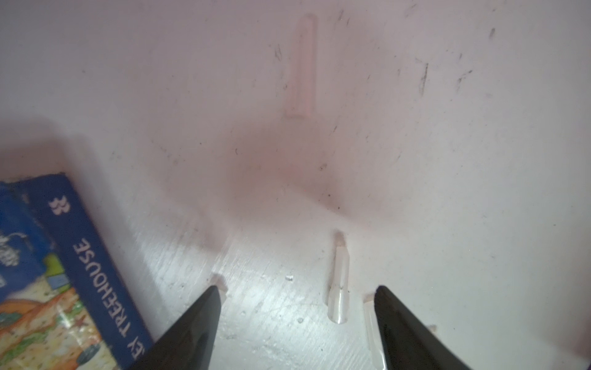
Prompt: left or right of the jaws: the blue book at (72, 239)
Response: left

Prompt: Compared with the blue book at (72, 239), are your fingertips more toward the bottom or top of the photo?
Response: bottom

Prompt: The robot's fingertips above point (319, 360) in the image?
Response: yes

